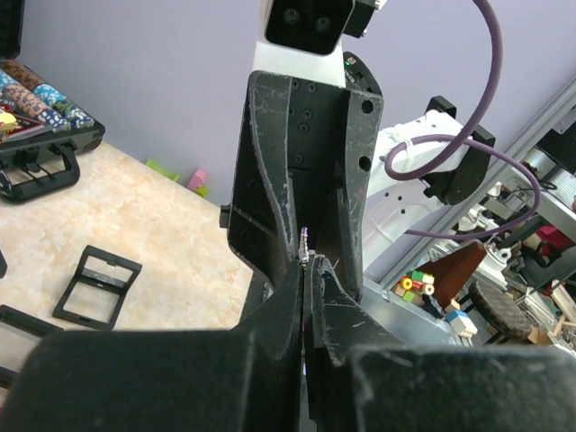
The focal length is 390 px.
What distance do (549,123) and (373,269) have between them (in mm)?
497

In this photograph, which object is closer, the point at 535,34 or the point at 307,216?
the point at 307,216

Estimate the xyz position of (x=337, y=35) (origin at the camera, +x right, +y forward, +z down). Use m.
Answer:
(0.028, 0.217, -0.102)

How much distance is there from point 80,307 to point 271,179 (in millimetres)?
427

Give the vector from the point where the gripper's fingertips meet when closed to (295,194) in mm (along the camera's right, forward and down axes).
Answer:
(-4, 73, -31)

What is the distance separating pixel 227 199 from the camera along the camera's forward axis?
90.9cm

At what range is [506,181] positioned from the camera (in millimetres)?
1003

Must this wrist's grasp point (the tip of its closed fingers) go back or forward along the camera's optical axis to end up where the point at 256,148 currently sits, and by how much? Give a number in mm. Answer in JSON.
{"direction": "forward", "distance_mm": 45}

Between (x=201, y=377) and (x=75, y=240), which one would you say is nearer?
(x=201, y=377)

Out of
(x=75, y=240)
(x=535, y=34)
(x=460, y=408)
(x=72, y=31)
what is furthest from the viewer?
(x=72, y=31)

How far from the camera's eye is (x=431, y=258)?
41.66 inches

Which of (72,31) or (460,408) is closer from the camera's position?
(460,408)

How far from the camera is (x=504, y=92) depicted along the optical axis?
2.399 ft

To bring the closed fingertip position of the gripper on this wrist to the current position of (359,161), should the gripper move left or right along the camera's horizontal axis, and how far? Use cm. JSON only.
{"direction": "right", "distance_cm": 3.1}

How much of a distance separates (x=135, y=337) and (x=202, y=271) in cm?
65.6

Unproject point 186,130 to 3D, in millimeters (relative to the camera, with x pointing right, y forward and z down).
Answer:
(-211, 829, -179)

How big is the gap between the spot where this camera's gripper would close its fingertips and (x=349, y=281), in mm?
32

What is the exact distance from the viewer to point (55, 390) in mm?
32

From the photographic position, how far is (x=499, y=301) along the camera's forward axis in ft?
5.47

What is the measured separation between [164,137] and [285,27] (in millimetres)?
681

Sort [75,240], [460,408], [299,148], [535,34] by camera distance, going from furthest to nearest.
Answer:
[535,34] > [75,240] > [299,148] > [460,408]

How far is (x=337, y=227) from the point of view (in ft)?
0.62

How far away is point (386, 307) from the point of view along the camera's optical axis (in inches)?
35.41

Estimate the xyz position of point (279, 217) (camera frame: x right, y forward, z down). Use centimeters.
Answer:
(-0.4, 18.0, 0.1)

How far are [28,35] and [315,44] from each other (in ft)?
2.54

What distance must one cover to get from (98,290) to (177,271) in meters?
0.13

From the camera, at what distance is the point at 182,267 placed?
0.66 metres
